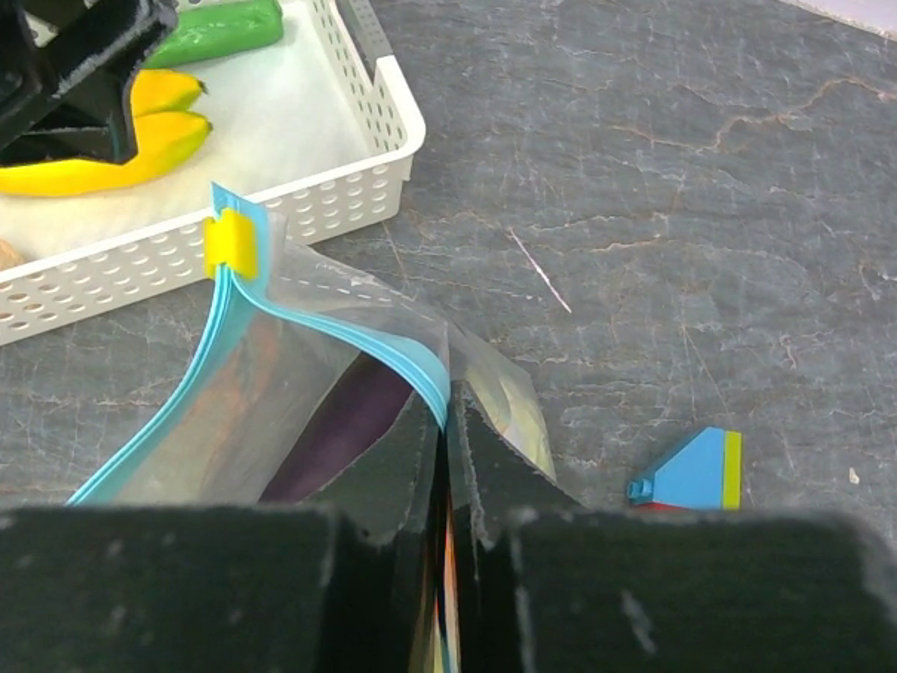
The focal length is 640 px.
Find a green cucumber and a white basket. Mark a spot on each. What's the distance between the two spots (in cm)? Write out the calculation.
Green cucumber: at (224, 28), depth: about 42.1 cm
White basket: at (312, 108), depth: about 43.3 cm
Difference across the image: about 7.4 cm
Depth difference = 43.3 - 42.1 = 1.2 cm
Straight-line distance = sqrt(difference across the image^2 + depth difference^2) = sqrt(7.4^2 + 1.2^2) = 7.5 cm
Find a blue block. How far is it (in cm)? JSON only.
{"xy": [682, 481], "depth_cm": 34.5}
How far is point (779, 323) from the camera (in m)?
0.421
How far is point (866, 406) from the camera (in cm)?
40.7
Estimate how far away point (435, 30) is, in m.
0.472
